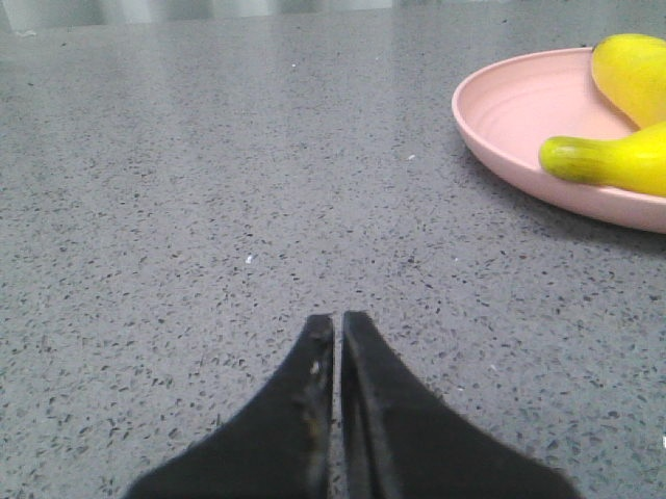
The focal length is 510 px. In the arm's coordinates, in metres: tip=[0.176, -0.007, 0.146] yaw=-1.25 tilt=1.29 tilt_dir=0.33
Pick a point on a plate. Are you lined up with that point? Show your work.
Plate: at (521, 101)
Where the gripper would land if lowered straight down: (331, 470)
Error right in the image ≈ 0.123 m
Error up in the image ≈ 0.240 m
Image right, in the arm's axes = (cos(yaw), sin(yaw)) = (cos(-1.25), sin(-1.25)) = (0.315, -0.949)
Image up, in the arm's axes = (-sin(yaw), cos(yaw)) = (0.949, 0.315)
Move = error right × image right + error up × image up = 0.123 × (0.315, -0.949) + 0.240 × (0.949, 0.315) = (0.267, -0.041) m
Goal = tip + move = (0.176, -0.007) + (0.267, -0.041) = (0.443, -0.048) m
Distance to move = √(0.267² + (-0.041)²) = 0.270 m
Lined up (within 0.02 m)? 0.270 ≥ 0.02, so no
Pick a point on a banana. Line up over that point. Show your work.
Banana: at (628, 62)
Where the gripper would land if lowered straight down: (331, 470)
Error right in the image ≈ 0.165 m
Error up in the image ≈ 0.211 m
Image right, in the arm's axes = (cos(yaw), sin(yaw)) = (cos(-1.25), sin(-1.25)) = (0.315, -0.949)
Image up, in the arm's axes = (-sin(yaw), cos(yaw)) = (0.949, 0.315)
Move = error right × image right + error up × image up = 0.165 × (0.315, -0.949) + 0.211 × (0.949, 0.315) = (0.252, -0.090) m
Goal = tip + move = (0.176, -0.007) + (0.252, -0.090) = (0.428, -0.097) m
Distance to move = √(0.252² + (-0.090)²) = 0.268 m
Lined up before the move (within 0.02 m)? 0.268 ≥ 0.02, so no
